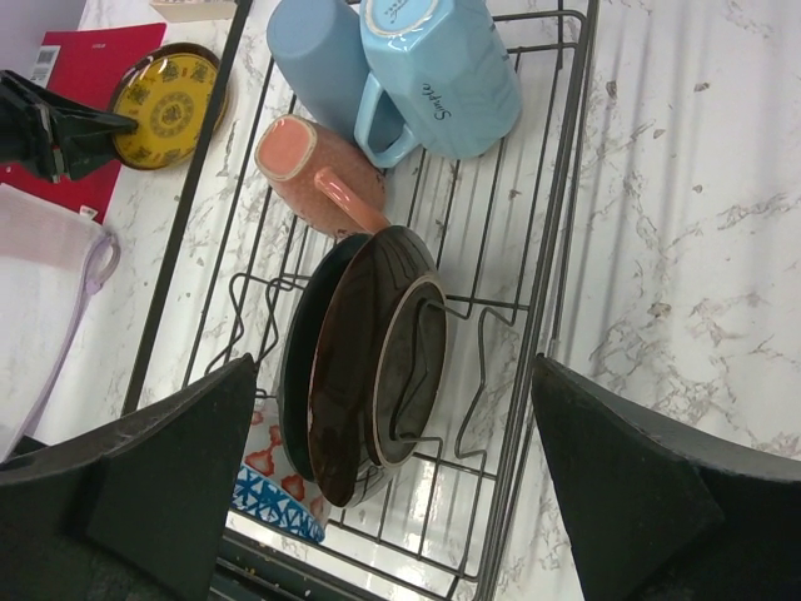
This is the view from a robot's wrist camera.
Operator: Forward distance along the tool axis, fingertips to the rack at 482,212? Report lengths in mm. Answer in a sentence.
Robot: To be level with the rack at 482,212, the gripper must still advance 207 mm.
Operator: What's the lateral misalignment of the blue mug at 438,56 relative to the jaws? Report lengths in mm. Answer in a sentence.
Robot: The lateral shift required before the jaws line up with the blue mug at 438,56 is 26 mm right.
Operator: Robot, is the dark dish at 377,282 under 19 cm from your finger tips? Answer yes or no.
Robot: yes
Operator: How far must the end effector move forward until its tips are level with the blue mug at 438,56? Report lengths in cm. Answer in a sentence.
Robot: The approach-axis offset between the TCP and the blue mug at 438,56 is 19.5 cm.
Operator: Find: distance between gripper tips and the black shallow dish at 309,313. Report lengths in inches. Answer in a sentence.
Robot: The black shallow dish at 309,313 sits 4.0 in from the gripper's fingertips.
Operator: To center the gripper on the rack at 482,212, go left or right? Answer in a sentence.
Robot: To line up with the rack at 482,212, the gripper must shift right.
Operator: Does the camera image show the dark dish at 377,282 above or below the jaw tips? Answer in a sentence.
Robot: The dark dish at 377,282 appears above the jaw tips in the camera image.
